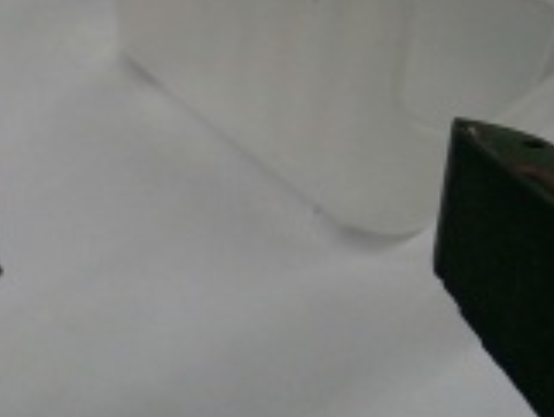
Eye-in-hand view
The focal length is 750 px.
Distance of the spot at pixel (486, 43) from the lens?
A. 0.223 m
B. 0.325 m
A
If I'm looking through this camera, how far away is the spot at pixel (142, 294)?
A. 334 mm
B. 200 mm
B
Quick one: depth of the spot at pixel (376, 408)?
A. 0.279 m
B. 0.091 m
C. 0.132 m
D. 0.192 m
D
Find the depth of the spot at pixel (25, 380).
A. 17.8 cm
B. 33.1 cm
A
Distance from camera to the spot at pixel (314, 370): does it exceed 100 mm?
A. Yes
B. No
A
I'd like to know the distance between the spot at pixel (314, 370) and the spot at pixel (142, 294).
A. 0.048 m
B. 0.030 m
A
